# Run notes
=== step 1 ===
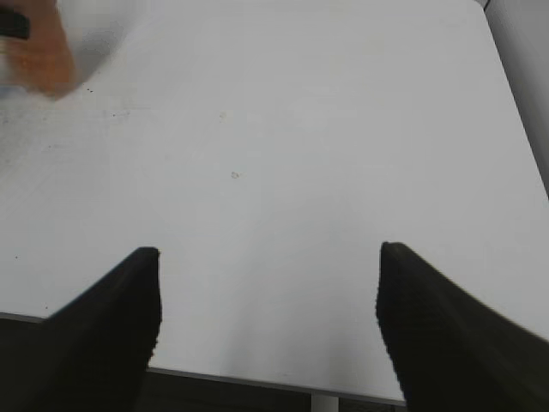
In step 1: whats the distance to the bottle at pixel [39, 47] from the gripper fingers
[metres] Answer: ~0.421 m.
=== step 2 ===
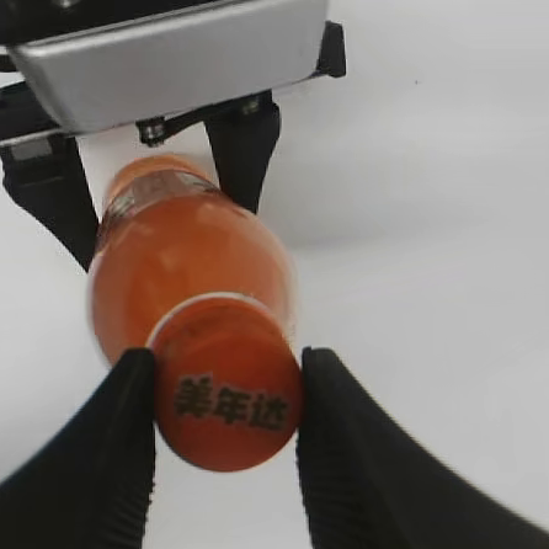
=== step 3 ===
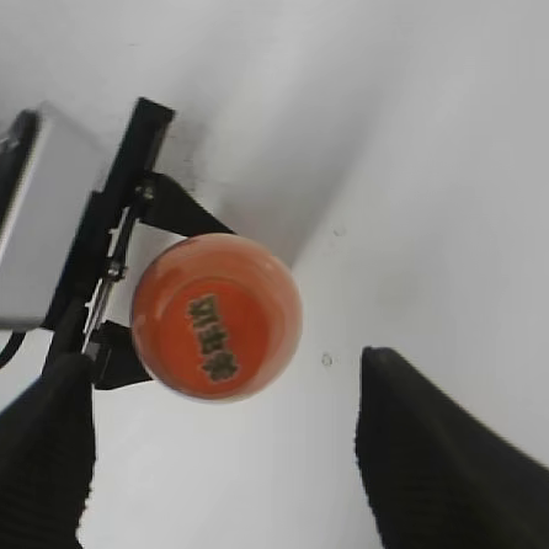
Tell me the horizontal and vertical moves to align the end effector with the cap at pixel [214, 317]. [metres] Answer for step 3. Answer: 0.003 m to the left and 0.004 m up.
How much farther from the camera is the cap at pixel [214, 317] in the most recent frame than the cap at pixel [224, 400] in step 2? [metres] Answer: 0.037 m.
